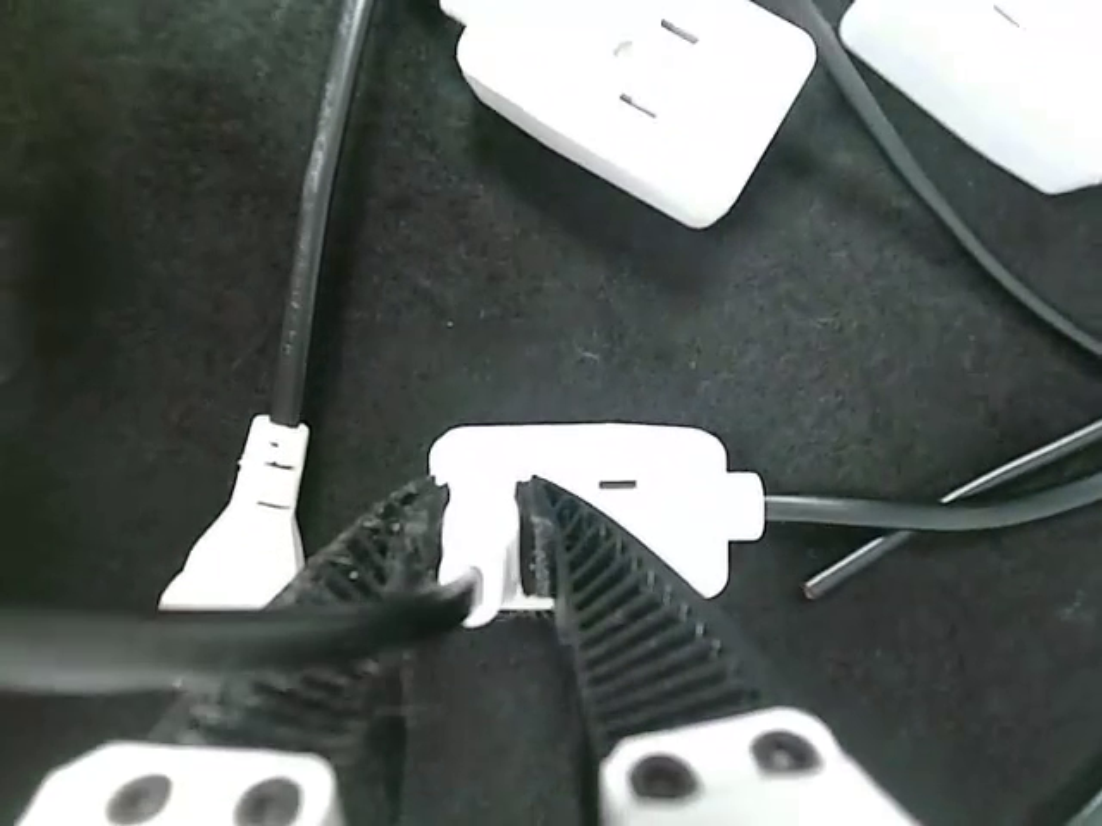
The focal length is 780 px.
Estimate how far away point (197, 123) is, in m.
0.137
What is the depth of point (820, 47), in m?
0.133
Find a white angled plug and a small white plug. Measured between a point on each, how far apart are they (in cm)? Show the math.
White angled plug: at (667, 95), depth ≈ 11.5 cm
Small white plug: at (247, 558), depth ≈ 13.7 cm
Difference in the image plane ≈ 10.1 cm
Depth difference = 13.7 - 11.5 = 2.2 cm
Distance = √(difference in the image plane² + depth difference²) = √(10.1² + 2.2²) = 10.3 cm
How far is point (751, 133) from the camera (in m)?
0.116
